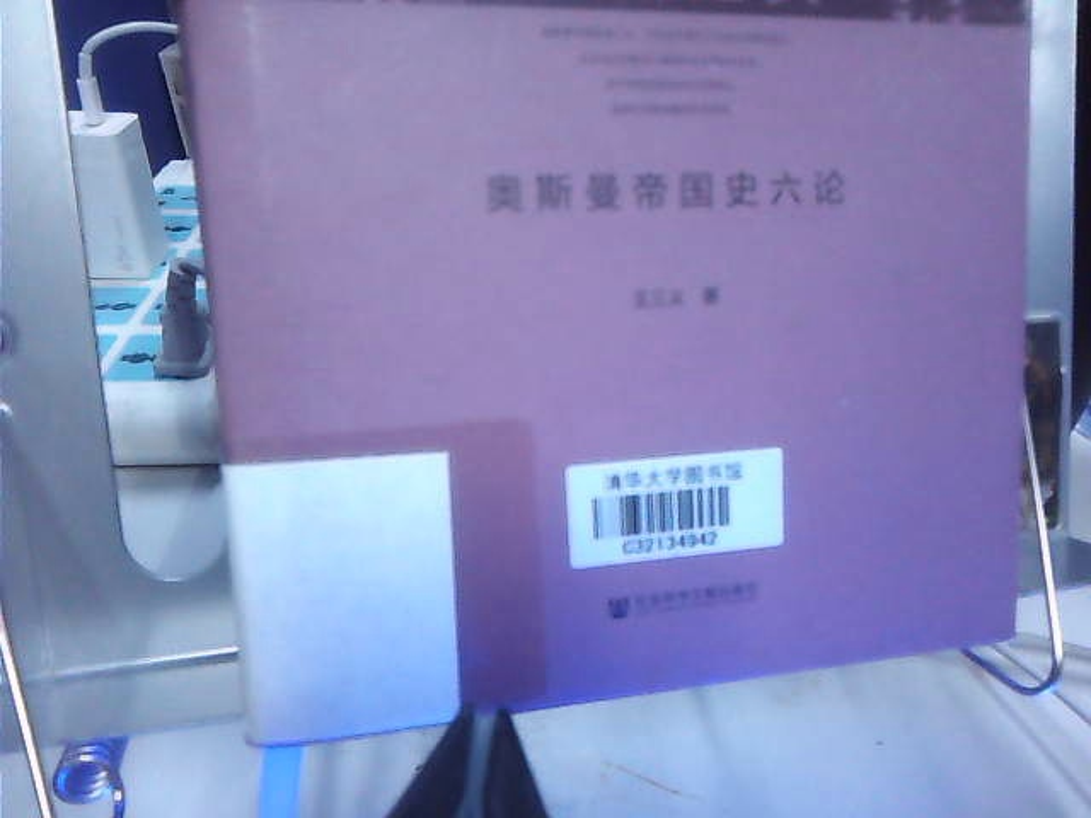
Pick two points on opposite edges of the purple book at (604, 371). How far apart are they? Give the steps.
True span ≈ 13.5 cm
Edges: (217, 371), (1021, 371)
Apparent span = 1021 - 217 = 804 px
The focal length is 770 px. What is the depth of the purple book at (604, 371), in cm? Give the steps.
Depth = focal length · true span / apparent span = 770 · 13.5 / 804 = 12.9 cm
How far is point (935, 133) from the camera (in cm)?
13.0
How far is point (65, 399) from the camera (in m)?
0.172
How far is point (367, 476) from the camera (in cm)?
11.7
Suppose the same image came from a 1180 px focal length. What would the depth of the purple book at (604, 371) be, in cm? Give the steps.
Depth = focal length · true span / apparent span = 1180 · 13.5 / 804 = 19.8 cm
